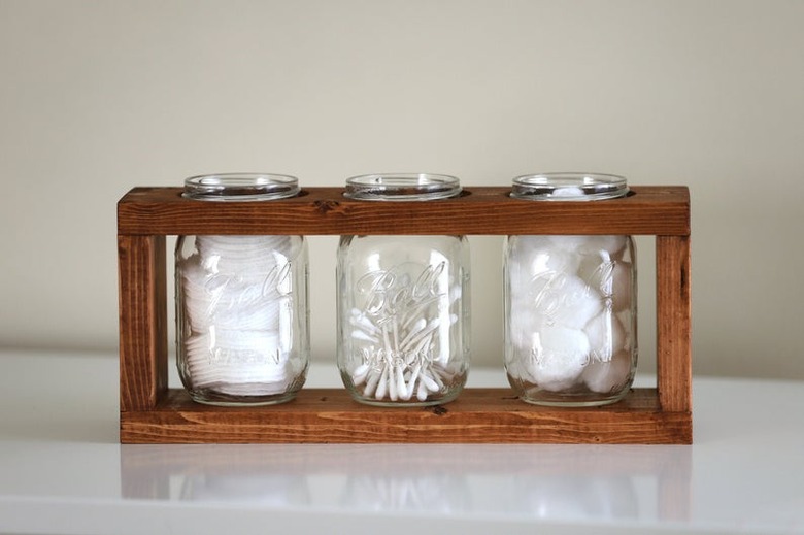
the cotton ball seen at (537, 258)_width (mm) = 40
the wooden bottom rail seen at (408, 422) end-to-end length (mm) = 324
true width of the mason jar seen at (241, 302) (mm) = 73
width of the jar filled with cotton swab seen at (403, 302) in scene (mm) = 73
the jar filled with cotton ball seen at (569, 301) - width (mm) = 74
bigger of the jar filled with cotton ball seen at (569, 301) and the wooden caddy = wooden caddy
